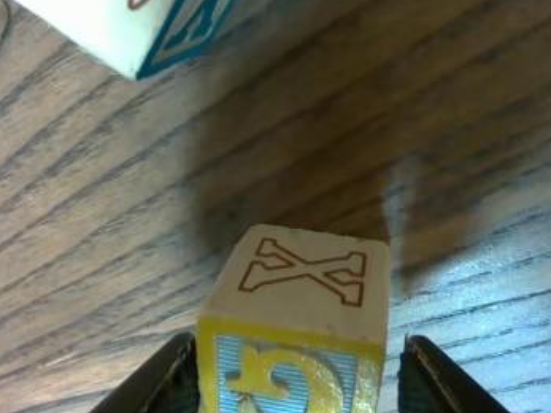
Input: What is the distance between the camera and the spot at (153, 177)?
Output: 10.8 cm
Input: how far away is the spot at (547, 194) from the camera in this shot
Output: 9.1 cm
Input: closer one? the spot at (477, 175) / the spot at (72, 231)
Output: The spot at (477, 175)
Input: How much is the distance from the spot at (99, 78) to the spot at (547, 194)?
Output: 8.7 cm
